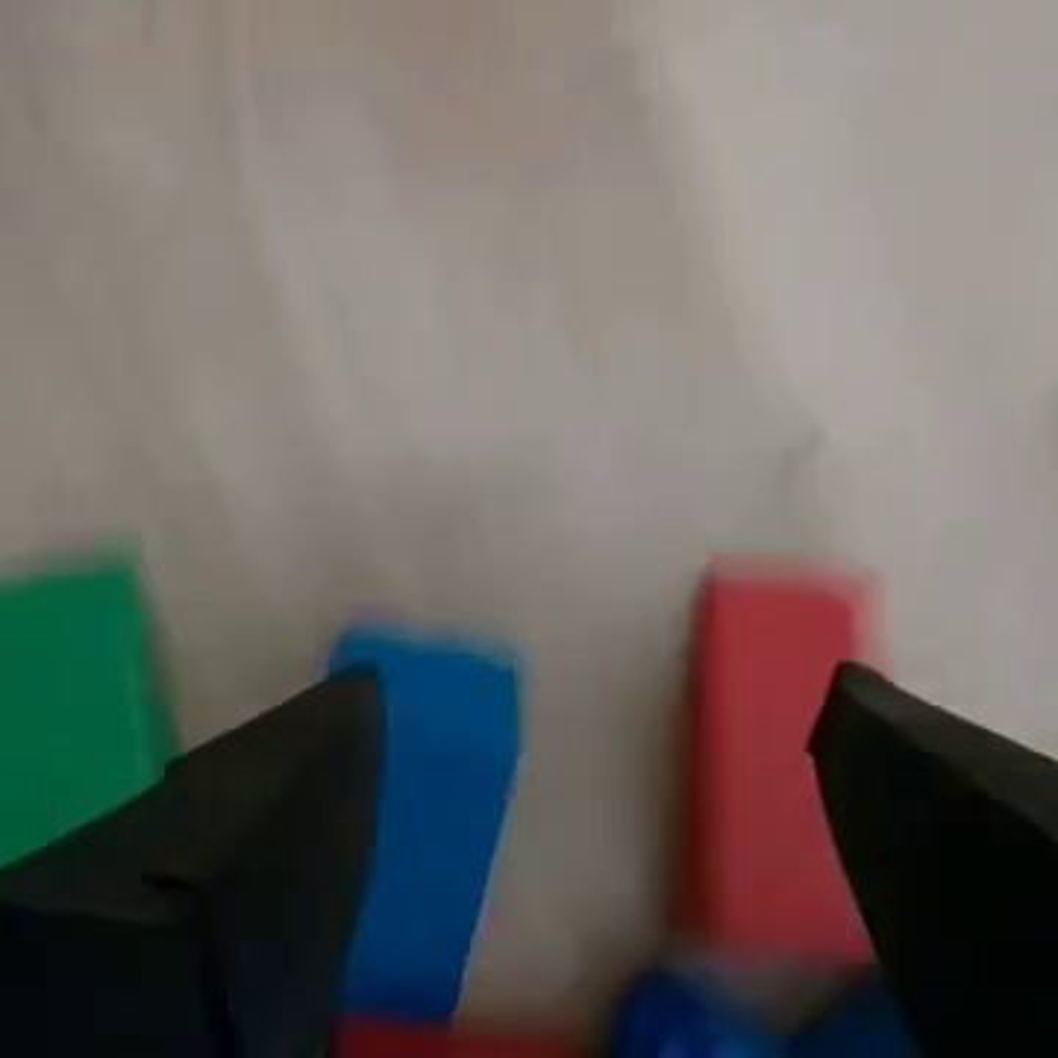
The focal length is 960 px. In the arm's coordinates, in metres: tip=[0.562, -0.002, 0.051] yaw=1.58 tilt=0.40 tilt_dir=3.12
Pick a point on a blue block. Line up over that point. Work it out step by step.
Blue block: pixel (430, 792)
Spot straight below the gripper: (579, 658)
Error right in the image: about -0.023 m
Error up in the image: about -0.018 m
Image right, in the arm's axes = (cos(yaw), sin(yaw)) = (cos(1.58), sin(1.58)) = (-0.009, 1.000)
Image up, in the arm's axes = (-sin(yaw), cos(yaw)) = (-1.000, -0.009)
Move = error right * image right + error up * image up = -0.023 * (-0.009, 1.000) + (-0.018) * (-1.000, -0.009) = (0.018, -0.023) m
Target = tip + move = (0.562, -0.002) + (0.018, -0.023) = (0.580, -0.025) m
Distance to move = sqrt(0.018^2 + (-0.023)^2) = 0.029 m
Lined up to begin with (within 0.02 m)? 0.029 >= 0.02, so no
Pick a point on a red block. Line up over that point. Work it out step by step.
Red block: pixel (771, 733)
Spot straight below the gripper: (579, 658)
Error right in the image: about 0.029 m
Error up in the image: about -0.011 m
Image right, in the arm's axes = (cos(yaw), sin(yaw)) = (cos(1.58), sin(1.58)) = (-0.009, 1.000)
Image up, in the arm's axes = (-sin(yaw), cos(yaw)) = (-1.000, -0.009)
Move = error right * image right + error up * image up = 0.029 * (-0.009, 1.000) + (-0.011) * (-1.000, -0.009) = (0.011, 0.029) m
Target = tip + move = (0.562, -0.002) + (0.011, 0.029) = (0.573, 0.027) m
Distance to move = sqrt(0.011^2 + 0.029^2) = 0.031 m
Lined up to begin with (within 0.02 m)? 0.031 >= 0.02, so no
